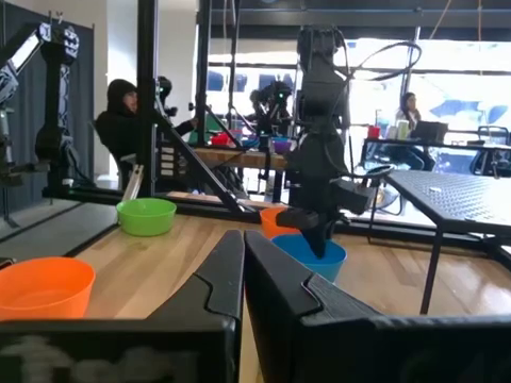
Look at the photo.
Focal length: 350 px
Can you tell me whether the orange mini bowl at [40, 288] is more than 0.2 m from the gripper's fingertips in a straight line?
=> Yes
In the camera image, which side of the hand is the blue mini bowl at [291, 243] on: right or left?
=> Right
